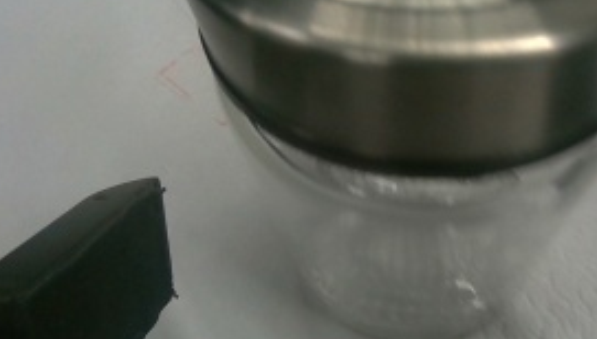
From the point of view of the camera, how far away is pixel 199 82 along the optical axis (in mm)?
199

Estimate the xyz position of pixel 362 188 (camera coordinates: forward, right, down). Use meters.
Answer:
(0.155, 0.021, 0.006)

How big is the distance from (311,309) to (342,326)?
11 millimetres

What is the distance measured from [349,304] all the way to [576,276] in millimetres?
66

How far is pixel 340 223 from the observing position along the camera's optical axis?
0.499 ft

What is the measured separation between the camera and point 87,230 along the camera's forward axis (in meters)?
0.07

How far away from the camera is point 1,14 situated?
24.5 cm

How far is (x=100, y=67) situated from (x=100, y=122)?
0.03m

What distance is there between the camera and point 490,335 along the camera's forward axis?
0.12 metres

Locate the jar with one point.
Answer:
(413,175)

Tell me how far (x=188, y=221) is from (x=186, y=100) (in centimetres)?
5.4

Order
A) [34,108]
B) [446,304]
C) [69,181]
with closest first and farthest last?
[446,304]
[69,181]
[34,108]

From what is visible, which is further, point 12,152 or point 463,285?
point 12,152

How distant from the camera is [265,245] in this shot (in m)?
0.15

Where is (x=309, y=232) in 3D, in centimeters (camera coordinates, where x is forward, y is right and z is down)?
(15.3, 0.4, 2.0)

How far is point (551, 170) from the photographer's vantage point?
149 mm

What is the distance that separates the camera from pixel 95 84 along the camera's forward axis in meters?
0.21
